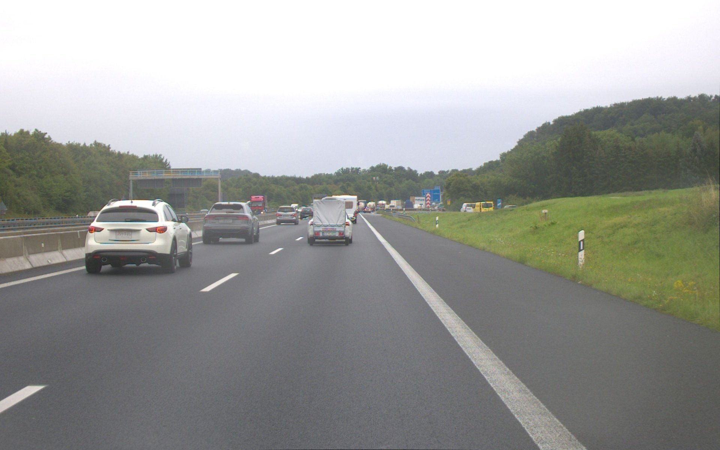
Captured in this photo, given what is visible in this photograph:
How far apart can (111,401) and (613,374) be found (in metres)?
4.73

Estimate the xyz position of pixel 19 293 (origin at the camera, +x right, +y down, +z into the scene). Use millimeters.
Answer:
(-5775, 1229, 21920)

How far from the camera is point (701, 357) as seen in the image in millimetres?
13108

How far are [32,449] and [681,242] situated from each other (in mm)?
28162

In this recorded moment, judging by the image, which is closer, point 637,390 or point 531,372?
point 637,390

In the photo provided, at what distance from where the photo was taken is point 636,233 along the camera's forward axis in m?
42.0

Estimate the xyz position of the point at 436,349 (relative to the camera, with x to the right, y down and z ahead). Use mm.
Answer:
(847, 1370, 13763)

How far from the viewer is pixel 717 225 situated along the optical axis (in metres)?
33.7

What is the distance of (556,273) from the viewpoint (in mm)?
28695

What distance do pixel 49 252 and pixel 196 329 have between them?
16.2m

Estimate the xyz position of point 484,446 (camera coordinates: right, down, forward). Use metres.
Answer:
(0.81, 1.43, 8.18)

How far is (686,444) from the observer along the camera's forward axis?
8.30 metres

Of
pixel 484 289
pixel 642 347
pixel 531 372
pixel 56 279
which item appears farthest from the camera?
pixel 56 279

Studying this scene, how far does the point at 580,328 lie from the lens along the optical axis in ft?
53.2

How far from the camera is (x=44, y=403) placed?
9862 millimetres

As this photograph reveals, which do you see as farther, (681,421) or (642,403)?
(642,403)

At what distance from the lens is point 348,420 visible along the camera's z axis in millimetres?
9151

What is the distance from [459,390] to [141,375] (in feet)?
9.57

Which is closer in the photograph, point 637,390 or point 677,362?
point 637,390

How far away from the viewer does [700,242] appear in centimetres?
3228

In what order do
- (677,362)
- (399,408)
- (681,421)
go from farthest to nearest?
(677,362), (399,408), (681,421)

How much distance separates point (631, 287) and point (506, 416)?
14.1 metres

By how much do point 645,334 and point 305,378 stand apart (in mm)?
5747
